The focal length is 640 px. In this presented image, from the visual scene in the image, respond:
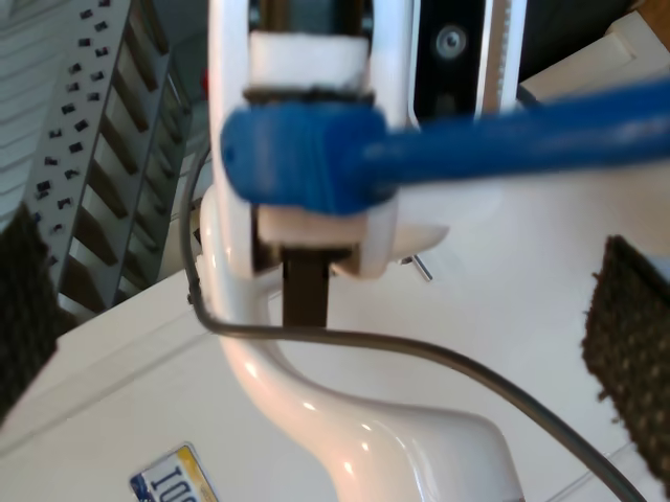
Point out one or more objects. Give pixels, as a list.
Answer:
- held blue cable [440,152]

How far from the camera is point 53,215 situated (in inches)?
128.44
